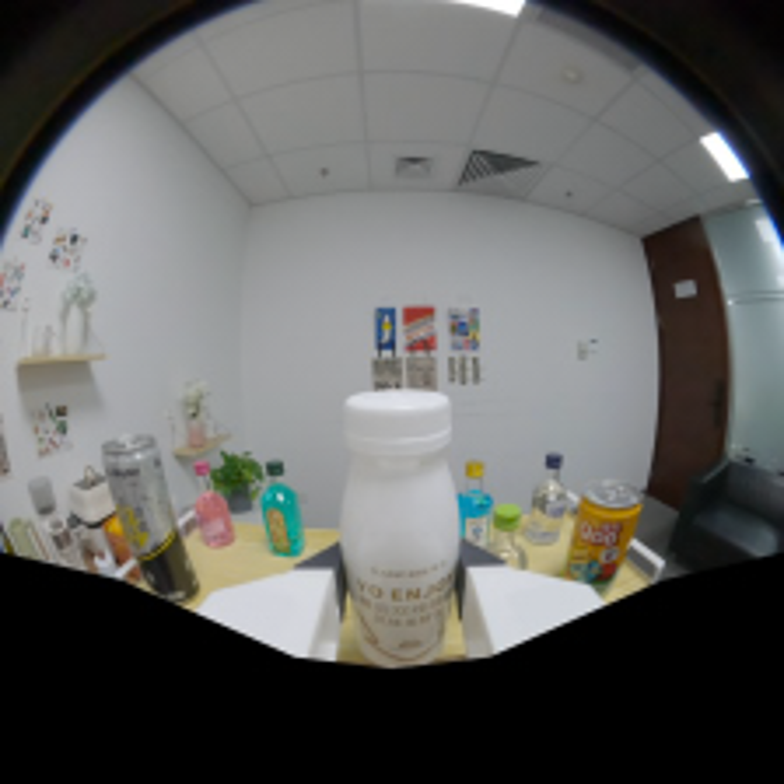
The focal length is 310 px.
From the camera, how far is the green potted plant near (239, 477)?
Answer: around 128.3 centimetres
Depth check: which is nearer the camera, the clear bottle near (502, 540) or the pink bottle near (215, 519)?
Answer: the clear bottle
